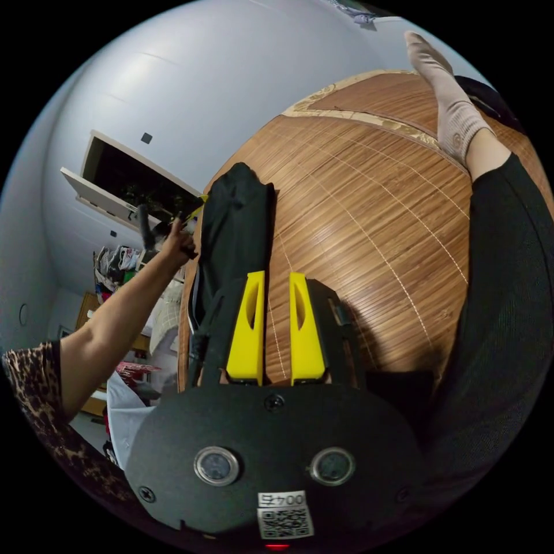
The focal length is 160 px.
(1) Estimate the distance between the camera and the spot at x=399, y=322. Give it in centimetres. Tell me briefly.
Solution: Depth: 18.2 cm.
(2) Distance, the spot at x=410, y=225 to the spot at x=408, y=200? Give it in centimetres. Tell me briefly.
Solution: Close to 5.6 cm.
(3) Which is closest to the camera between the spot at x=401, y=389 and the spot at x=262, y=193? Answer in a sentence.
Solution: It's the spot at x=401, y=389.
(4) how far between the spot at x=401, y=389 and the spot at x=280, y=363
Give it in centimetres. Tell me briefly.
Solution: 20.5 cm
(5) Is the spot at x=363, y=307 further back in the scene than the spot at x=280, y=363?
Solution: no
